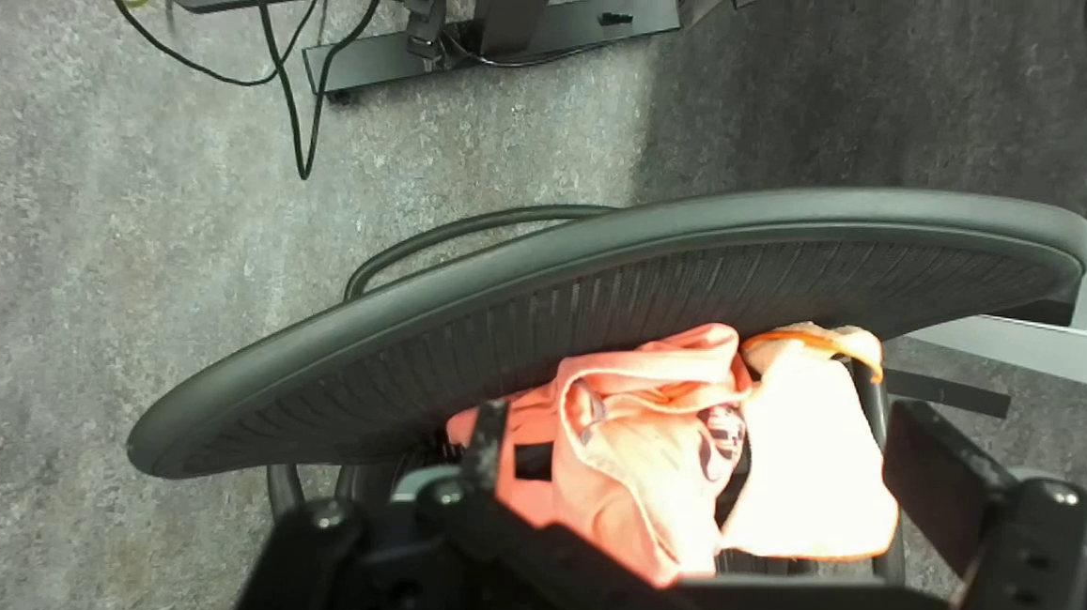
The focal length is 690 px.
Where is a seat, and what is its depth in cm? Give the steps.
Pixel: (892, 261)
Opposite edges: (137, 422), (1041, 205)
Size in the image = √((1041 - 137)² + (422 - 205)²) = 930 px
Actual size ≈ 43.6 cm
Distance = focal length · actual size / size in the image = 690 · 43.6 / 930 = 32.3 cm
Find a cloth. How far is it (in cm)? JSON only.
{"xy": [646, 411], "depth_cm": 40.2}
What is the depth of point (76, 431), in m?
1.194
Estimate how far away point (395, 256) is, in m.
1.197
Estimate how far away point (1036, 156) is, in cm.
134.7
